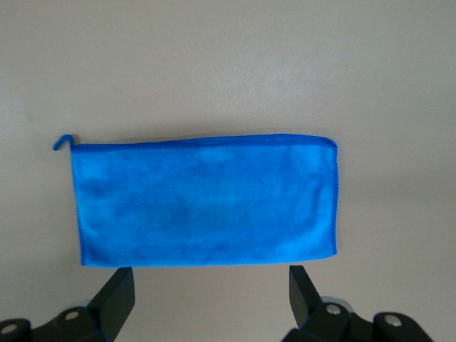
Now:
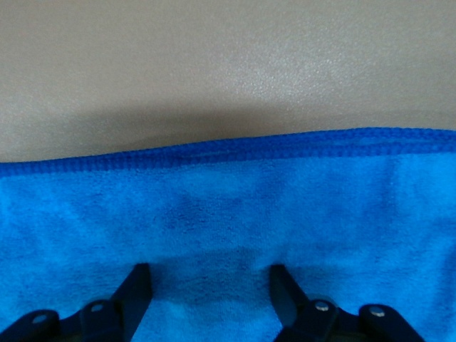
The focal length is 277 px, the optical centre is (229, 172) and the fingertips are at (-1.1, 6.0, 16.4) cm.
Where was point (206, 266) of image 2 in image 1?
[209, 194]
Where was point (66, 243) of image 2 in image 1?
[142, 182]
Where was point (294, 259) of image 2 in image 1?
[250, 192]
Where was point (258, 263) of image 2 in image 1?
[233, 193]
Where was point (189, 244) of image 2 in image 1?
[201, 183]
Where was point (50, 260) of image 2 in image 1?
[133, 191]
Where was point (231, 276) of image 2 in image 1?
[220, 199]
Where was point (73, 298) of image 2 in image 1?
[142, 211]
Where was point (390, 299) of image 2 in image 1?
[292, 210]
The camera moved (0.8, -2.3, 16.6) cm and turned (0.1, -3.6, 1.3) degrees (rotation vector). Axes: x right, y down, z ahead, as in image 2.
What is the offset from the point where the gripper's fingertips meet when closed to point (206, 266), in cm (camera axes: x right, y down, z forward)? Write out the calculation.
In image 1: (209, 194)
Lens distortion: small
Without the rotation = (209, 194) rotated by (-0.1, 3.6, -1.3) degrees = (227, 195)
Parallax in y = 195 - 266 = -71 px
Pixels from centre = 195 - 172 = 23 px
Depth = (focal length * move down - pixels from centre * move ahead) / parallax = (277 * (-2.3) - 23 * 16.6) / (-71) = (-637.1 - 381.8) / (-71) = -1018.9 / (-71) = 14.4 cm
Right of the camera = (x - centre x) * depth / focal length = (206 - 229) * 14.4 / 277 = -1.2 cm
Down from the camera = (y - centre y) * depth / focal length = (266 - 172) * 14.4 / 277 = 4.9 cm
From the fingertips = (right, down, depth) - fingertips = (-1.2, 4.9, 14.4) - (-1.1, 6.0, 16.4) = (-0.1, -1.1, -2.0) cm
Would closing now pinch that exact spot? maybe
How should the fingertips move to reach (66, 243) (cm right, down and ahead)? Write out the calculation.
In image 1: (142, 182)
Lens distortion: small
Without the rotation = (142, 182) rotated by (-0.1, 3.6, -1.3) degrees = (161, 184)
Parallax in x = 161 - 66 = 95 px
Pixels from centre = 161 - 229 = -68 px
Depth = (focal length * move right - pixels from centre * move ahead) / parallax = (277 * 0.8 - (-68) * 16.6) / 95 = (221.6 - (-1128.8)) / 95 = 1350.4 / 95 = 14.2 cm
Right of the camera ~ -8.5 cm
Down from the camera ~ 3.7 cm
From the fingertips = (right, down, depth) - fingertips = (-8.5, 3.7, 14.2) - (-1.1, 6.0, 16.4) = (-7.4, -2.3, -2.2) cm
Would closing now pinch that exact spot? no
